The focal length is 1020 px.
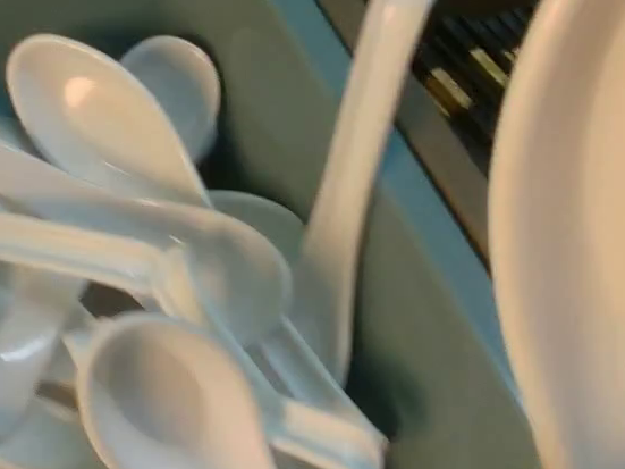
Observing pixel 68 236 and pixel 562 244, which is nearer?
pixel 562 244

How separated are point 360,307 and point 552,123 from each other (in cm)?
20.8

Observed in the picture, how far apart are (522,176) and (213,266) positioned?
0.18 m

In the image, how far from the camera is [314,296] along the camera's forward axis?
0.30 meters

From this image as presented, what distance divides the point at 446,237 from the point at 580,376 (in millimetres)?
170

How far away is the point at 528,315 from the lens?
11.0 cm

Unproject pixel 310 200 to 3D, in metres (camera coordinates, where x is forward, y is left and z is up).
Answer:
(0.307, 0.001, 0.010)

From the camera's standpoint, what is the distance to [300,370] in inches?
11.10

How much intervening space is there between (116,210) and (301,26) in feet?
0.26

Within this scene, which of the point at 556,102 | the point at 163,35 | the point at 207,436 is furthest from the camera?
the point at 163,35

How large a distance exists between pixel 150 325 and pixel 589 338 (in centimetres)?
14.4

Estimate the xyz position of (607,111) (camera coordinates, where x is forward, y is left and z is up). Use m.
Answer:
(0.104, -0.029, 0.012)

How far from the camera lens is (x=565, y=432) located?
11.0cm

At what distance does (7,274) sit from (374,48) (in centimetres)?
11.7

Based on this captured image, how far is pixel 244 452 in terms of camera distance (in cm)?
25.6

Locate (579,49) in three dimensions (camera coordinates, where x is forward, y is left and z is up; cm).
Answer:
(10.0, -2.5, 1.7)

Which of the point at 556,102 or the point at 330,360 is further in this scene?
the point at 330,360

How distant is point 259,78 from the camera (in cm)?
32.5

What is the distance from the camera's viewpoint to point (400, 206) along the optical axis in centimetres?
28.4

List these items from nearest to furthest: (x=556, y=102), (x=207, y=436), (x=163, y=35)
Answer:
(x=556, y=102) < (x=207, y=436) < (x=163, y=35)

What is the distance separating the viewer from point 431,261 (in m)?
0.28

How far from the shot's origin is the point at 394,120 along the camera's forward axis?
0.30 meters

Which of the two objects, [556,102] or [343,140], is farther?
[343,140]
